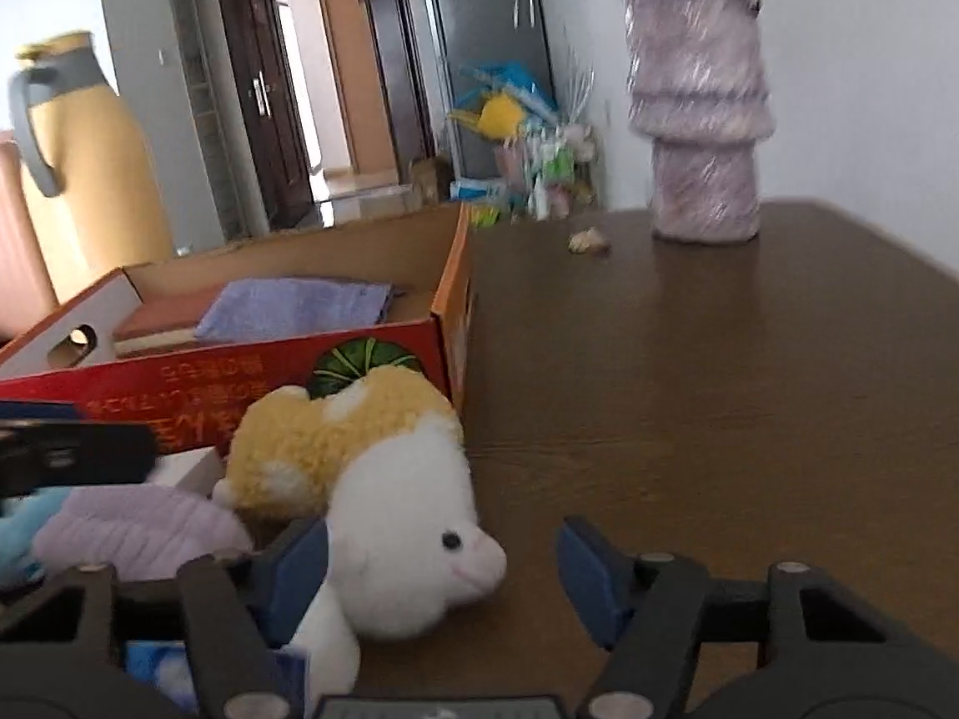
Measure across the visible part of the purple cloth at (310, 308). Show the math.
Real span ≈ 13.5 cm
Endpoints: (208, 311), (387, 306)
Apparent span = √((387 - 208)² + (311 - 306)²) = 179 px
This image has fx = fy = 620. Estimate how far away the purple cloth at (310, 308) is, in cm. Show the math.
Distance = focal length × real span / apparent span = 620 × 13.5 / 179 = 46.8 cm
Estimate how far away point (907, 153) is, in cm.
43.6
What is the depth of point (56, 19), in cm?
216.5
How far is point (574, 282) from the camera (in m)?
0.481
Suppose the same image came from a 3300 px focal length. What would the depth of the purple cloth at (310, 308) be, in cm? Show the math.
Distance = focal length × real span / apparent span = 3300 × 13.5 / 179 = 248.9 cm
